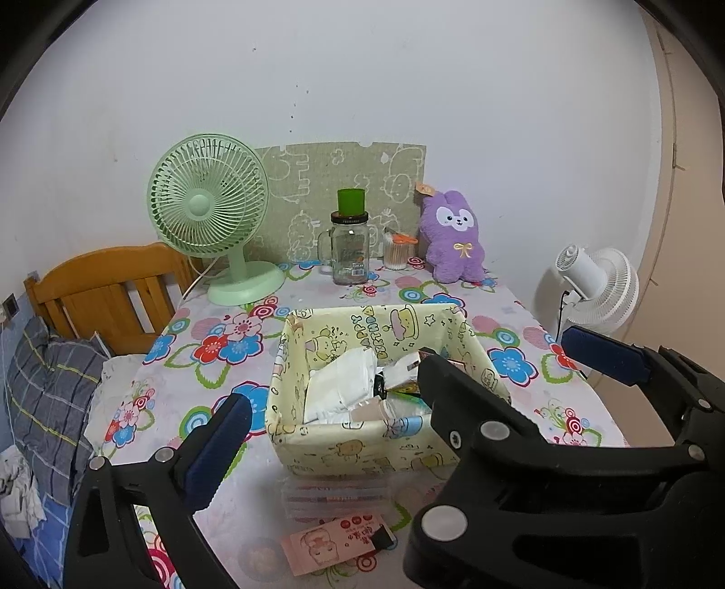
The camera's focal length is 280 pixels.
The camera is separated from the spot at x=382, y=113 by 49.1 centimeters.
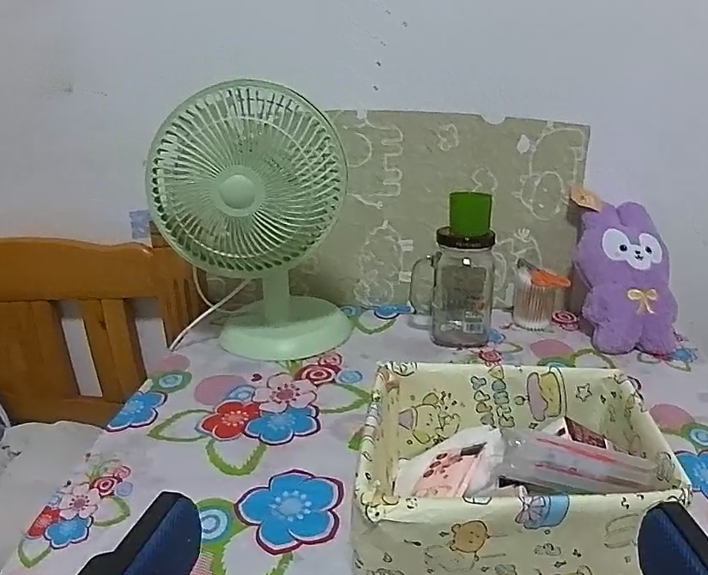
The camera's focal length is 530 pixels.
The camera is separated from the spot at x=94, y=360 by 84.4 centimeters.
